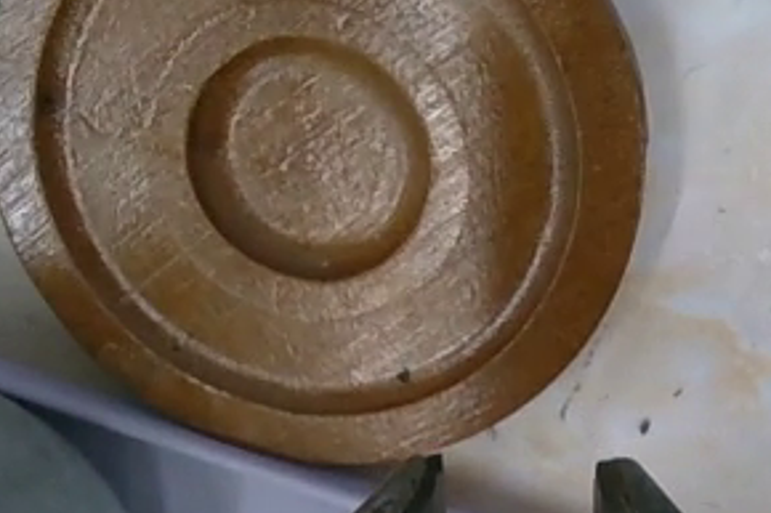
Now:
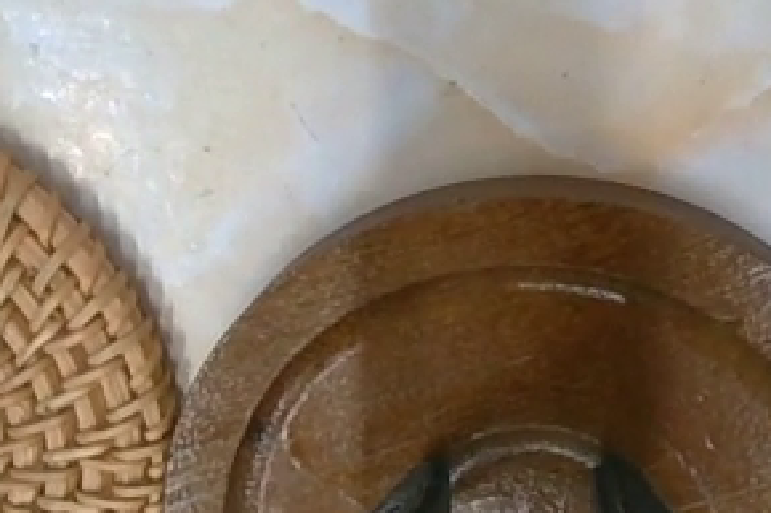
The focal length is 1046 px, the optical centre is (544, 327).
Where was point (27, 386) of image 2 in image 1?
out of view
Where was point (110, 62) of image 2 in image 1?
out of view
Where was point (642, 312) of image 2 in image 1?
moved
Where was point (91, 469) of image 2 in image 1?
out of view
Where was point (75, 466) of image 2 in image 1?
out of view
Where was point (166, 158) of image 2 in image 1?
out of view
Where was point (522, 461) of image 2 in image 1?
moved
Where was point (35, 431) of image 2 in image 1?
out of view
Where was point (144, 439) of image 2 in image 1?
out of view
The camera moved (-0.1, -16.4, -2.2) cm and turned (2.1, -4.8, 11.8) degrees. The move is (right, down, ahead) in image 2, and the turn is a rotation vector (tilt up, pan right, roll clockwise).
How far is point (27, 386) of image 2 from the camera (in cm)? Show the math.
Match in image 1: out of view, so can't triangulate
Depth: about 15.1 cm
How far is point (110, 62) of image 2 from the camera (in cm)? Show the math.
Match in image 1: out of view, so can't triangulate
Depth: about 13.7 cm
